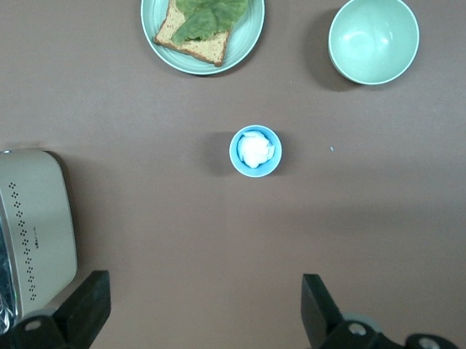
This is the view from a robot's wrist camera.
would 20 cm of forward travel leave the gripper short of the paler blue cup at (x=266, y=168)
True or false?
true
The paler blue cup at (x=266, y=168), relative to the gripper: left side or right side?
right
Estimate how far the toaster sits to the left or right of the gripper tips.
27.1 cm left
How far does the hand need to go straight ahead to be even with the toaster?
26.1 cm
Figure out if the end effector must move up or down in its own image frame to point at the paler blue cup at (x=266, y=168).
up
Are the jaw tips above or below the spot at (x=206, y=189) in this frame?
below
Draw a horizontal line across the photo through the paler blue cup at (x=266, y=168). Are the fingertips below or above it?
below
